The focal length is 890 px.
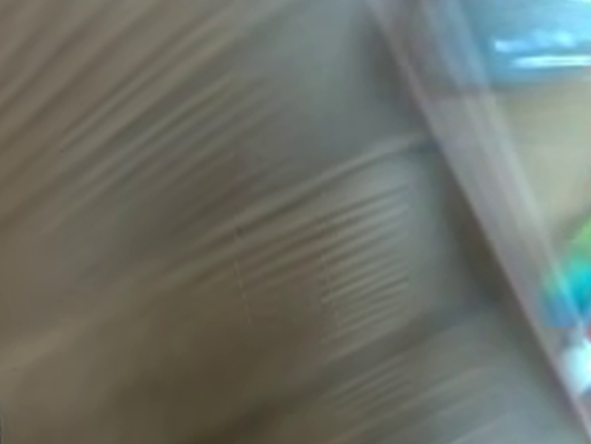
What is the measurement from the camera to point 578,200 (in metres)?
0.363

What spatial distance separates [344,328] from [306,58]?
11.3 cm

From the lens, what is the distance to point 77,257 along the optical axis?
0.379 meters

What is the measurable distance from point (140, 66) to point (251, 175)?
64mm

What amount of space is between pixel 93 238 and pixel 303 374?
0.103m

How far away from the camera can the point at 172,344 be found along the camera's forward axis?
14.97 inches

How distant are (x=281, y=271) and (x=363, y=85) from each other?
0.084m

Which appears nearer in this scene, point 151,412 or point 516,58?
point 516,58

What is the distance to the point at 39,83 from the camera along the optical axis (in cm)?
37.4

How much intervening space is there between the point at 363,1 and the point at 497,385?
171mm

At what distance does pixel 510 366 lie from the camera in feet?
1.221

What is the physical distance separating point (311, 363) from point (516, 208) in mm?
107

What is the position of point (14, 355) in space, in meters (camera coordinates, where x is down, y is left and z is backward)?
(0.053, 0.112, -0.384)

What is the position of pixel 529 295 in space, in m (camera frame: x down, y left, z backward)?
(0.031, -0.099, -0.369)

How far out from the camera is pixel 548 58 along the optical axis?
0.359 metres

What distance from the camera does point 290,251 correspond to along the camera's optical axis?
37.4 cm

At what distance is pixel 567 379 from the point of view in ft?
1.218

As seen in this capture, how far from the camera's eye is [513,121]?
362mm

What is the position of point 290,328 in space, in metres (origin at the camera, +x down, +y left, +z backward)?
(0.043, 0.001, -0.377)

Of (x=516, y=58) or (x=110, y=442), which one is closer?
(x=516, y=58)
